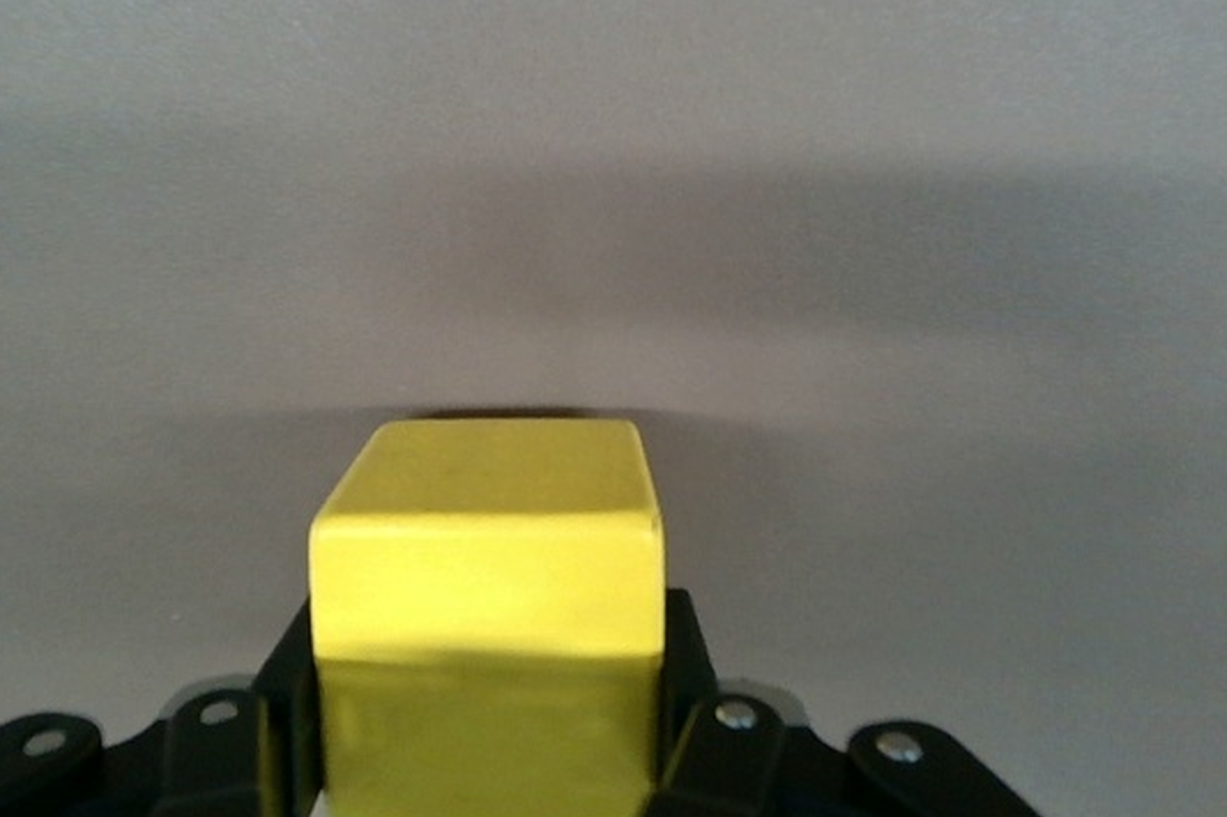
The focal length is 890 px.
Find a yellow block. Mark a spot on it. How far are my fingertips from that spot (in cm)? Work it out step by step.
Where the fingertips would meet: pixel (506, 638), depth: about 16.4 cm
Yellow block: pixel (484, 551), depth: about 12.4 cm
Forward = object depth - fingertip depth = 12.4 - 16.4 = -4.0 cm
Right of the fingertips: about 0.0 cm
Down from the fingertips: about -2.7 cm
Total distance = sqrt(forward^2 + right^2 + down^2) = sqrt((-4.0)^2 + 0.0^2 + (-2.7)^2) = 4.8 cm
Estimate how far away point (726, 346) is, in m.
0.177
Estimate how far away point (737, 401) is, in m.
0.181
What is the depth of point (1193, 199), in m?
0.170
